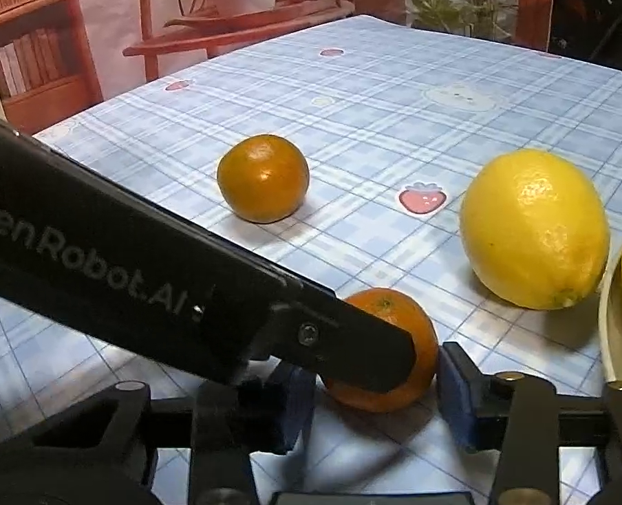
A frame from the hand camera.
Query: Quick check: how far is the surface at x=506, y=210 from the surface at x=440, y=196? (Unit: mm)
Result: 89
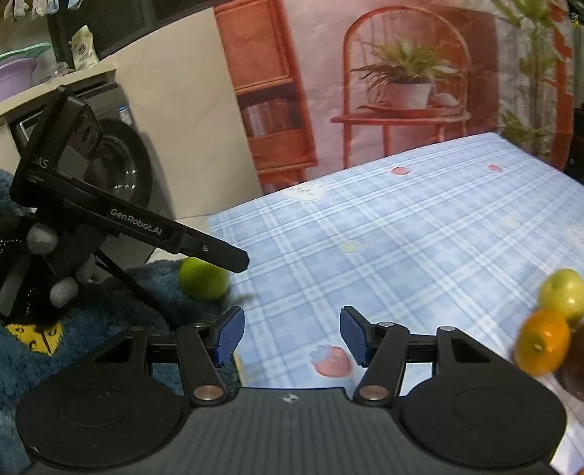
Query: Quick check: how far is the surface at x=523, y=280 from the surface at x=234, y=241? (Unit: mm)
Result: 273
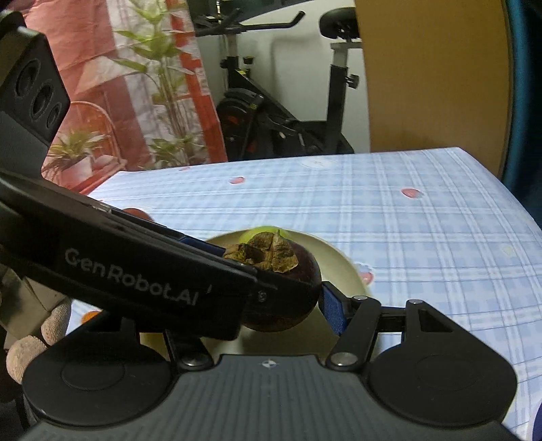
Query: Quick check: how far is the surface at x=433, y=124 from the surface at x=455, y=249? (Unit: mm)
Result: 316
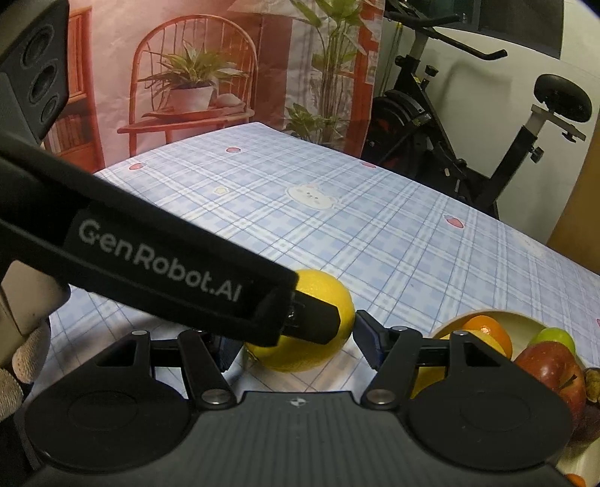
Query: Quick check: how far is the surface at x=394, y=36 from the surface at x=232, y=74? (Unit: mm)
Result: 1008
